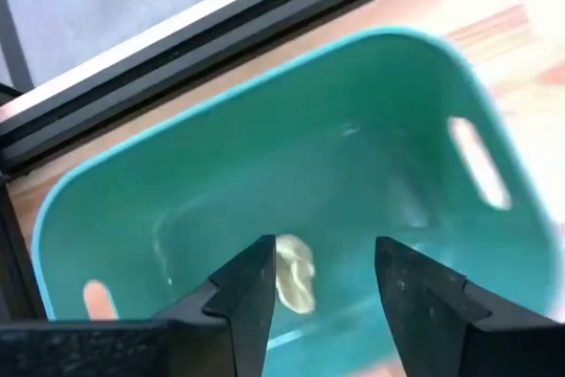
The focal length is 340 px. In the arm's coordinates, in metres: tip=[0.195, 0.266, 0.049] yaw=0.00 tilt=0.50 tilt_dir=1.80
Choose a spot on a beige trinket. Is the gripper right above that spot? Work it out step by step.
Beige trinket: at (293, 274)
Where the gripper would land: (331, 247)
Offset right in the image: about -0.017 m
Offset up in the image: about -0.013 m
Image right, in the arm's axes = (cos(yaw), sin(yaw)) = (cos(0.00), sin(0.00)) = (1.000, 0.000)
Image up, in the arm's axes = (-sin(yaw), cos(yaw)) = (0.000, 1.000)
Move = offset right * image right + offset up * image up = -0.017 * (1.000, 0.000) + (-0.013) * (0.000, 1.000) = (-0.017, -0.013) m
Target = tip + move = (0.195, 0.266) + (-0.017, -0.013) = (0.178, 0.253) m
Distance to move = sqrt((-0.017)^2 + (-0.013)^2) = 0.021 m
Lined up (within 0.02 m)? 0.021 >= 0.02, so no
